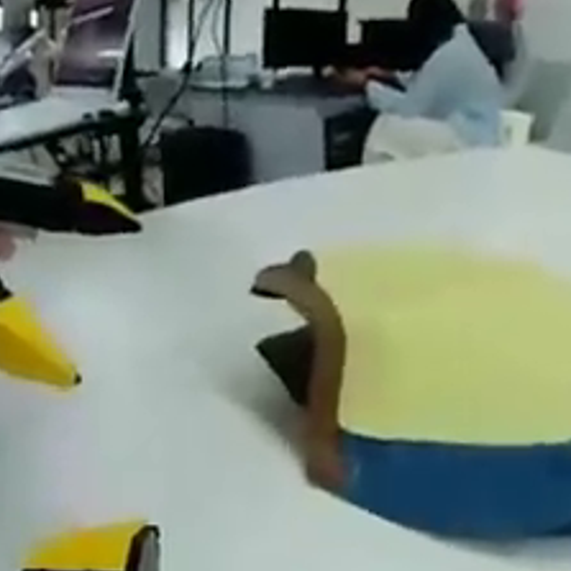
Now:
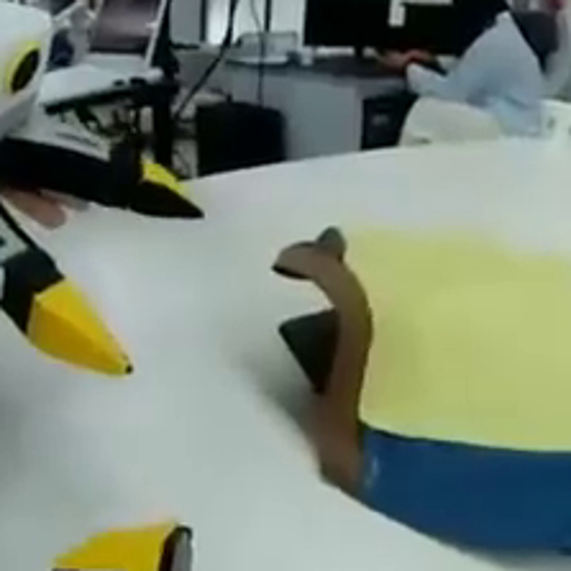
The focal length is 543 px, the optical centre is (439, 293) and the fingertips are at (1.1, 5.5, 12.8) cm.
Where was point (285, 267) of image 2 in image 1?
[262, 289]
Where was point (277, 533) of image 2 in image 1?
[265, 537]
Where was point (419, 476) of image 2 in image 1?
[399, 475]
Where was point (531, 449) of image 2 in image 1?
[502, 444]
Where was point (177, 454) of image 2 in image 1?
[164, 468]
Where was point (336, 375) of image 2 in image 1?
[315, 387]
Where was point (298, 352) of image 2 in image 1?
[278, 367]
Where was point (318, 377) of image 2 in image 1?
[299, 390]
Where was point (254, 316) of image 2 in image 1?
[234, 336]
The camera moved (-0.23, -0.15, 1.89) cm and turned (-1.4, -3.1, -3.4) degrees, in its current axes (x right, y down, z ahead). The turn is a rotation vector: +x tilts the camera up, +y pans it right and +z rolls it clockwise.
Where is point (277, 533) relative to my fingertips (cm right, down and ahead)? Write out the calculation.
In image 1: (265, 537)
Lens distortion: large, but it has little effect on this depth
Corrected for the turn = (265, 537) rotated by (1.4, 3.1, 3.4) degrees = (285, 508)
Parallax in y = 508 - 533 = -25 px
Pixels from centre = 508 - 293 = 215 px
Depth = (focal length * move down - pixels from centre * move ahead) / parallax = (543 * (-0.15) - 215 * 1.89) / (-25) = (-81.45 - 406.35) / (-25) = -487.8 / (-25) = 19.5 cm
Right of the camera ≈ -6.5 cm
Down from the camera ≈ 9.6 cm
Offset = (right, down, depth) - fingertips = (-6.5, 9.6, 19.5) - (1.1, 5.5, 12.8) = (-7.6, 4.1, 6.7) cm
Between the fingers? no
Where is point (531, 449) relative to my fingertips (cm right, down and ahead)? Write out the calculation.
In image 1: (502, 444)
Lens distortion: small
Corrected for the turn = (502, 444) rotated by (1.4, 3.1, 3.4) degrees = (523, 435)
Parallax in y = 435 - 449 = -14 px
Pixels from centre = 435 - 293 = 142 px
Depth = (focal length * move down - pixels from centre * move ahead) / parallax = (543 * (-0.15) - 142 * 1.89) / (-14) = (-81.45 - 268.38) / (-14) = -349.83 / (-14) = 25.0 cm
Right of the camera ≈ 4.4 cm
Down from the camera ≈ 7.5 cm
Offset = (right, down, depth) - fingertips = (4.4, 7.5, 25.0) - (1.1, 5.5, 12.8) = (3.3, 2.0, 12.2) cm
Between the fingers? no
